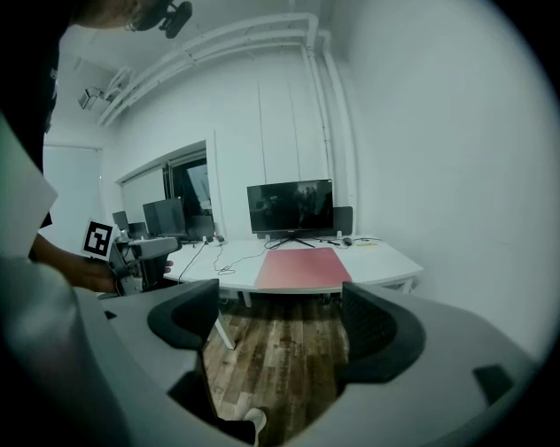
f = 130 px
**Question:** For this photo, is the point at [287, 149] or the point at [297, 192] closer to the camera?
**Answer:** point at [297, 192]

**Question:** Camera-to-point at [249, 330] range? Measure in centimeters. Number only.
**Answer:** 105.6

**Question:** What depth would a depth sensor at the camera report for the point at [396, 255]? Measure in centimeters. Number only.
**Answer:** 66.6

